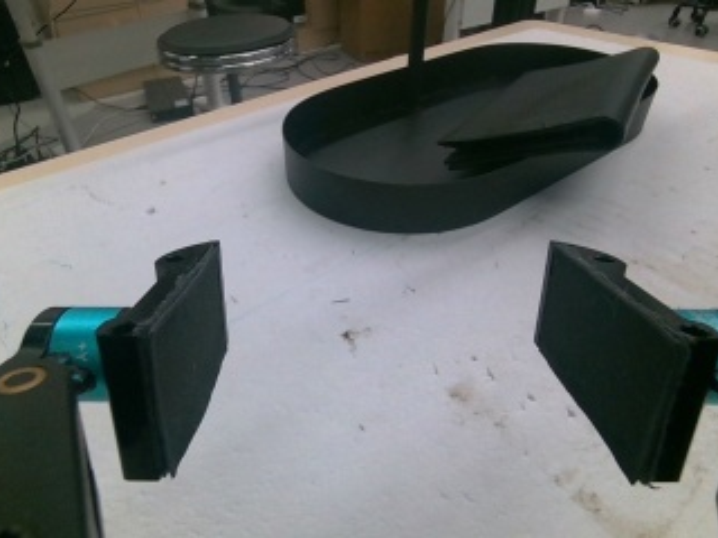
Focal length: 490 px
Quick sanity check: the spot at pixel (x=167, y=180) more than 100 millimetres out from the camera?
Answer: yes
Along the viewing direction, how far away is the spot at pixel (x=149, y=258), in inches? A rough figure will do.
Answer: 10
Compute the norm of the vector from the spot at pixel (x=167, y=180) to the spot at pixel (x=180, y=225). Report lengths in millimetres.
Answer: 57
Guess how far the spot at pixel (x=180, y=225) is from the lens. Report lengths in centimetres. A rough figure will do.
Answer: 27
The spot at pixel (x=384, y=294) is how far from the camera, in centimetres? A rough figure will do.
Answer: 23
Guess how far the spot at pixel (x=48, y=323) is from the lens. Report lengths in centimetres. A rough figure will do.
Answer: 8
